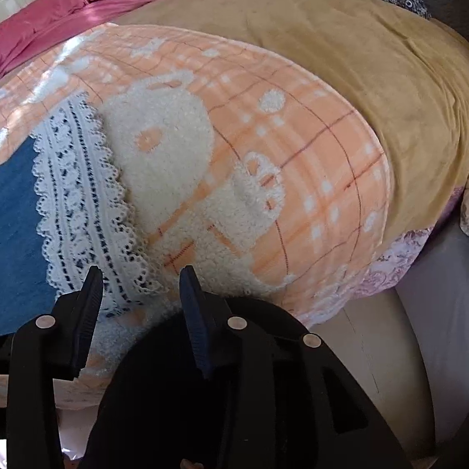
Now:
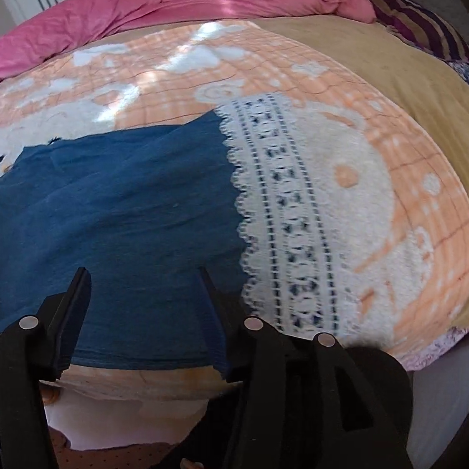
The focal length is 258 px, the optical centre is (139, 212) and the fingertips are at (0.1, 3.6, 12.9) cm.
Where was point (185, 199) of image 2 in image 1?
[13, 217]
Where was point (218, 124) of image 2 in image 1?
[32, 146]
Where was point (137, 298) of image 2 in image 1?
out of view
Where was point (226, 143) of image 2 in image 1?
[35, 159]
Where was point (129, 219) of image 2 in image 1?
out of view
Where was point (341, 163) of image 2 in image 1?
[146, 129]
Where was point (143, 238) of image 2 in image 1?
out of view
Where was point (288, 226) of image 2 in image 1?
[70, 211]
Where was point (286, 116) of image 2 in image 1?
[81, 113]
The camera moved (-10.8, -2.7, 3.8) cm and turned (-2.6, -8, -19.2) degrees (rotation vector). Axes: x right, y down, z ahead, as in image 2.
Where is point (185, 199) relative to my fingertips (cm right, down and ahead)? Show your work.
Same point in image 1: (13, 217)
Lens distortion: too large to triangulate
Estimated depth: about 18.4 cm
Right of the camera = (x - centre x) * depth / focal length = (185 - 139) * 18.4 / 258 = 3.3 cm
Down from the camera = (y - centre y) * depth / focal length = (199 - 212) * 18.4 / 258 = -0.9 cm
From the fingertips = (right, down, depth) - fingertips = (3.3, -0.9, 18.4) - (0.1, 3.6, 12.9) = (3.2, -4.5, 5.5) cm
Between the fingers? no
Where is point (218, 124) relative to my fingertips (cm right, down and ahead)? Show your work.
Same point in image 1: (32, 146)
Lens distortion: too large to triangulate
Estimated depth: about 19.4 cm
Right of the camera: about 6.4 cm
Down from the camera: about -7.1 cm
From the fingertips = (right, down, depth) - fingertips = (6.4, -7.1, 19.4) - (0.1, 3.6, 12.9) = (6.3, -10.7, 6.5) cm
Between the fingers? no
